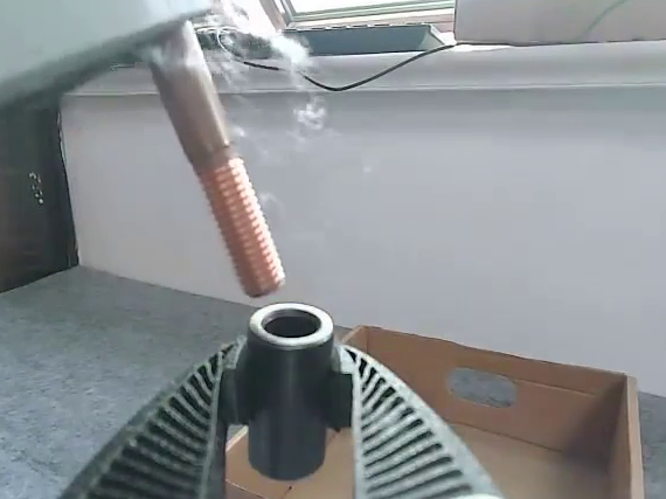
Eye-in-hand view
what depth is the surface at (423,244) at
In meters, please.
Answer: The estimated depth of the surface at (423,244) from the camera is 0.484 meters.
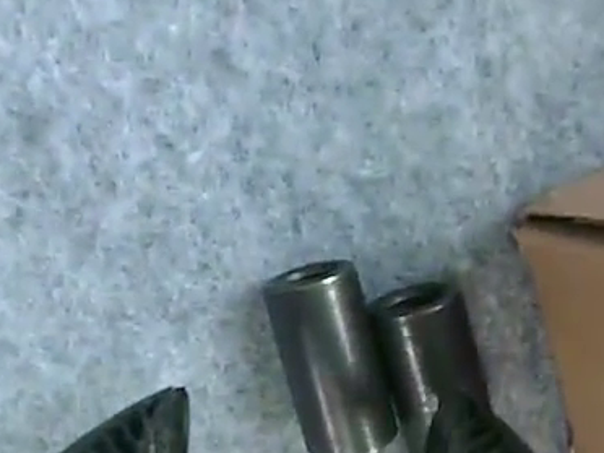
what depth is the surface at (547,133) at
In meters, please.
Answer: The estimated depth of the surface at (547,133) from the camera is 0.156 meters.
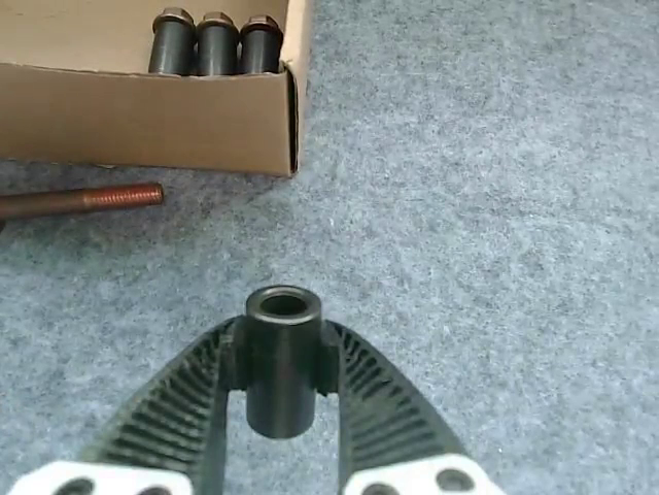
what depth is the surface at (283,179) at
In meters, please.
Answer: The estimated depth of the surface at (283,179) from the camera is 0.201 meters.
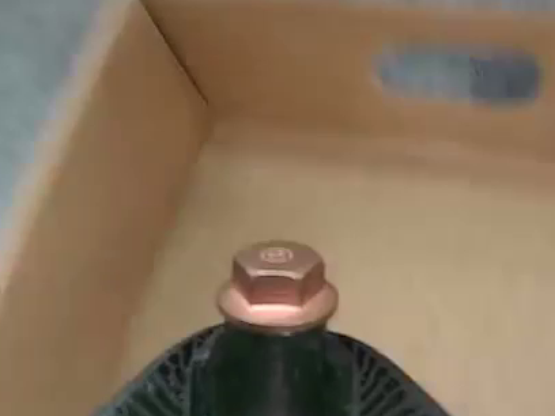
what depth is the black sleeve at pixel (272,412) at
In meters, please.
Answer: The estimated depth of the black sleeve at pixel (272,412) from the camera is 0.111 meters.
